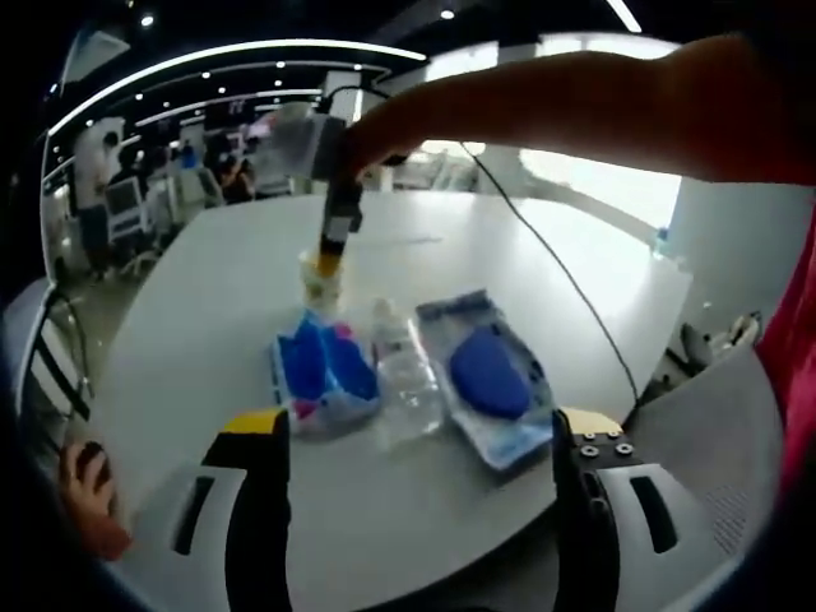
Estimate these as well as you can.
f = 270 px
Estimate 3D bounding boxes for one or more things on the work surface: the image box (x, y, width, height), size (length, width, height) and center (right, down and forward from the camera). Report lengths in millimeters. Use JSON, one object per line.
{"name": "clear plastic bottle", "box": [372, 300, 74, 148], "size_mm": [158, 61, 53], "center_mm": [-5, 57, 282]}

